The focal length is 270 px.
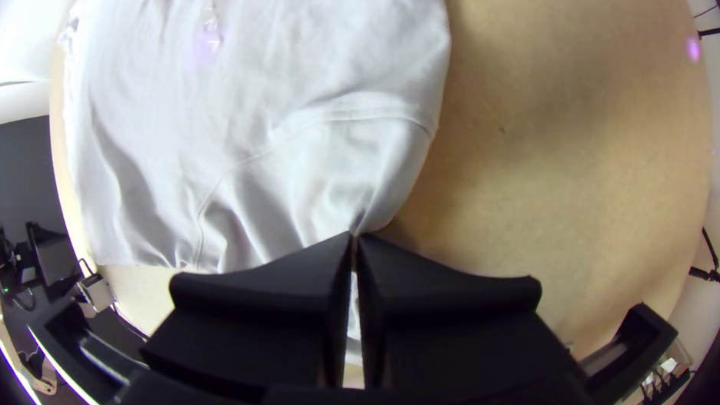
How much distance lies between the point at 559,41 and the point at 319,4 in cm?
14.0

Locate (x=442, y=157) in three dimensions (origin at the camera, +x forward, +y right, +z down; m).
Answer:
(0.132, 0.043, -0.023)

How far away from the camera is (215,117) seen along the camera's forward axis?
15.0 centimetres

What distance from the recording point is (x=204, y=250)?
7.06 inches

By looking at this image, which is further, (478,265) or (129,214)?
(129,214)

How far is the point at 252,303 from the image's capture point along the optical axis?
38 mm

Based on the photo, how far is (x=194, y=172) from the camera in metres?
0.161

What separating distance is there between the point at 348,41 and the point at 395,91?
3.8 centimetres

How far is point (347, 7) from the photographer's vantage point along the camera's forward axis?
0.112 metres

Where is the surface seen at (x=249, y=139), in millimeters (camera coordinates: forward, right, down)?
(145, -66, -36)

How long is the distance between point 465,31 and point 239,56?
13.5 cm

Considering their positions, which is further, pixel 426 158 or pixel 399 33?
pixel 426 158

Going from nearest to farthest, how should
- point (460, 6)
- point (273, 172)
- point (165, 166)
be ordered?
point (460, 6) < point (273, 172) < point (165, 166)

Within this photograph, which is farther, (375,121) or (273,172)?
(273,172)

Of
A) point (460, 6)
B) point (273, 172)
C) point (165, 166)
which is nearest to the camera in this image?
point (460, 6)

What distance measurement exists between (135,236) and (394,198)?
0.806 ft

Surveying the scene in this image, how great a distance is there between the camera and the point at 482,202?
0.134m

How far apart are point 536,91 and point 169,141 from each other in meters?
0.256

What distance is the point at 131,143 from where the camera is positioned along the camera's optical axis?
18.4cm

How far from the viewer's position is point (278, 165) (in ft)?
0.470

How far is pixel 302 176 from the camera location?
0.139m

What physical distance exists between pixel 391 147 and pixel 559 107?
0.100m

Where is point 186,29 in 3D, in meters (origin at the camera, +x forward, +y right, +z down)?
(0.137, -0.135, -0.128)
